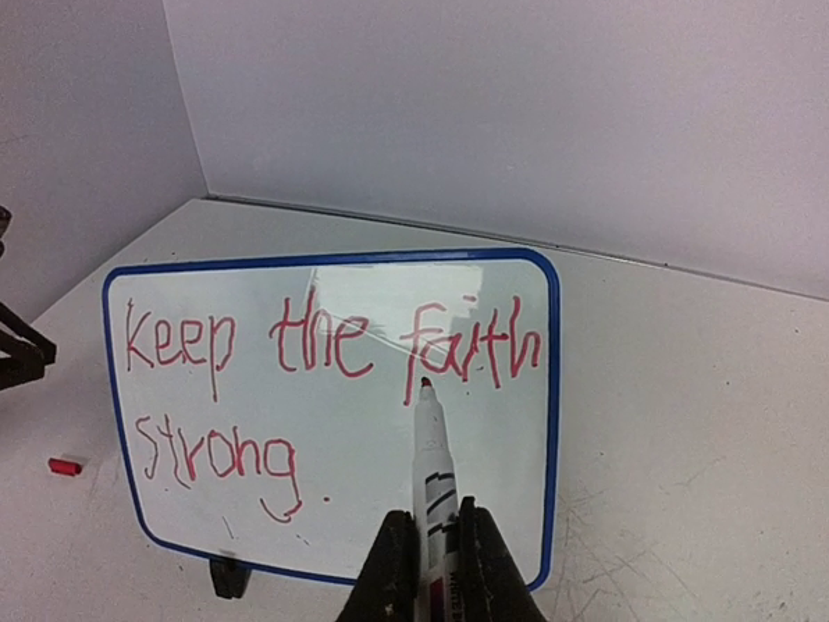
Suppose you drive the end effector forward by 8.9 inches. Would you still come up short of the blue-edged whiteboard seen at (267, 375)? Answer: No.
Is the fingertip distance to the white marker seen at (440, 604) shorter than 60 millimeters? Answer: Yes.
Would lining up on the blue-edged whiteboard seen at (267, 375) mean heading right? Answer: No.
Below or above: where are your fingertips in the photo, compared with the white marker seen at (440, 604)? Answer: Above.
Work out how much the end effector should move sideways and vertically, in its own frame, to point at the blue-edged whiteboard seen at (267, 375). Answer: Left 3.9 inches / down 3.0 inches.
